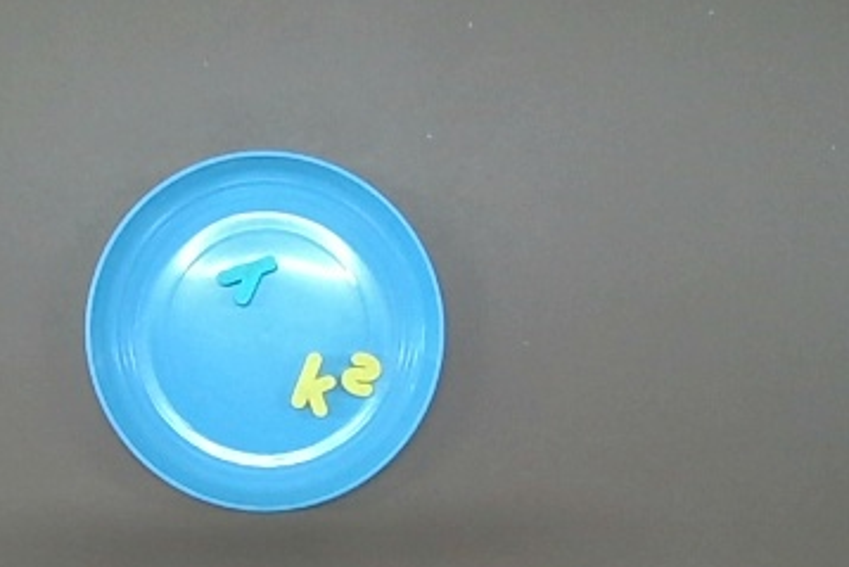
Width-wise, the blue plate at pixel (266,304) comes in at 19.7 centimetres.
